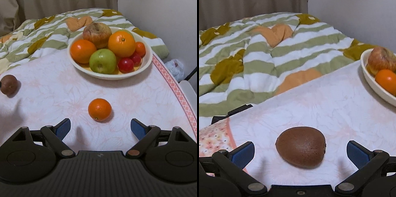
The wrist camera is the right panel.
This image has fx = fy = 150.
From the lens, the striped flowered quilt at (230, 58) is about 64 centimetres away.
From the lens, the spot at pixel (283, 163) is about 19 centimetres away.
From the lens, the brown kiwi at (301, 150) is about 17 centimetres away.
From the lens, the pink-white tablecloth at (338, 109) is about 25 centimetres away.
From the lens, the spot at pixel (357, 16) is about 86 centimetres away.
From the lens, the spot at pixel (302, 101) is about 26 centimetres away.
